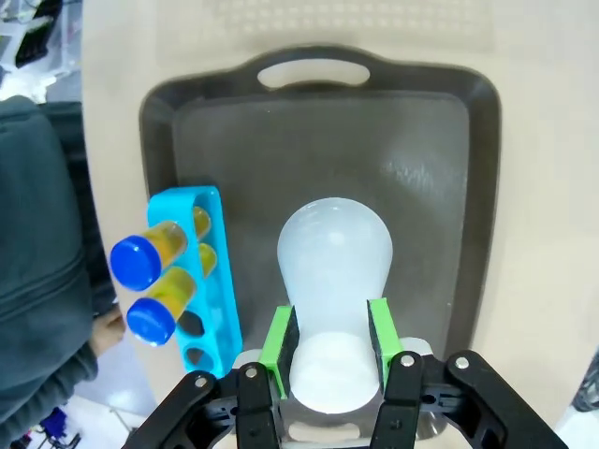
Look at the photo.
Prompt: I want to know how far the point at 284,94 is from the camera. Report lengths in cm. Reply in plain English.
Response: The z-distance from the camera to the point at 284,94 is 25.5 cm.

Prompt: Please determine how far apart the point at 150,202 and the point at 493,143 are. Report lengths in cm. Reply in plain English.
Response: Going straight from the point at 150,202 to the point at 493,143 covers 26.7 cm.

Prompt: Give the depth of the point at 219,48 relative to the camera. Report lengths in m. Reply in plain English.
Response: Relative to the camera, the point at 219,48 sits at a depth of 0.252 m.

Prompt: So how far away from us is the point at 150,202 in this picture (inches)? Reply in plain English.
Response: From where the picture was taken, the point at 150,202 is about 9.6 in away.

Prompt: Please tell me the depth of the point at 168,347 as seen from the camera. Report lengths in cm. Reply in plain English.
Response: From the lens, the point at 168,347 is about 36.1 cm away.

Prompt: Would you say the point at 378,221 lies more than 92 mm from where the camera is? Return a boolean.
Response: True

